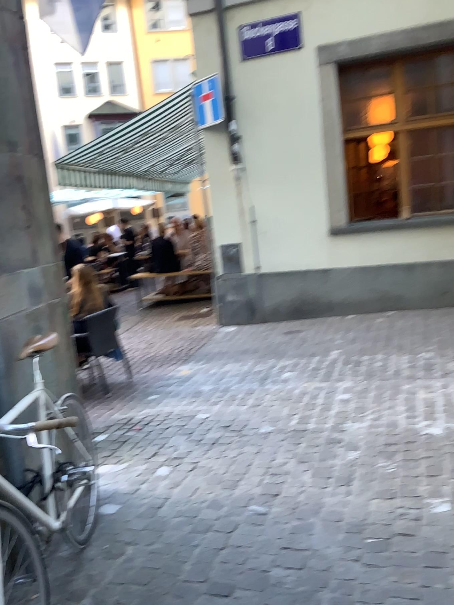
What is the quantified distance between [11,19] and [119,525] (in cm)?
239

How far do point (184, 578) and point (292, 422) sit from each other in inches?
65.4

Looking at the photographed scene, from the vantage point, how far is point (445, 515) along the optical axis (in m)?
2.31

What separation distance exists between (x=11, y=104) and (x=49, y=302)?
933 mm

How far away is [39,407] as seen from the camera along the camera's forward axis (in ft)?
6.91

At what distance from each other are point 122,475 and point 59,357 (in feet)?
2.80

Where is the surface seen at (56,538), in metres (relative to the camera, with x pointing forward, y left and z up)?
(2.42, 0.77, -1.06)

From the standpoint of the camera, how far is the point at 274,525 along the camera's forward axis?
2403mm

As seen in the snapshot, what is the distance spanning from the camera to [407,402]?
364 cm

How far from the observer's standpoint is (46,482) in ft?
7.14

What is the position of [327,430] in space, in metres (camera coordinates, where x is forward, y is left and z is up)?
(3.38, -0.63, -0.81)

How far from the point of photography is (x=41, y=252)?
2582 millimetres

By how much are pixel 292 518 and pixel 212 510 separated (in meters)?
0.39

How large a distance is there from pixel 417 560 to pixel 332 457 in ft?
3.16

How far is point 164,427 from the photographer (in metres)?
3.84

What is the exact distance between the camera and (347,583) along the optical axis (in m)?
1.96

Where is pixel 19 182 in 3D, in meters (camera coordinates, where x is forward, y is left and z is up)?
(2.42, 0.95, 0.55)

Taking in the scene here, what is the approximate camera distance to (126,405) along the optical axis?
15.0 ft
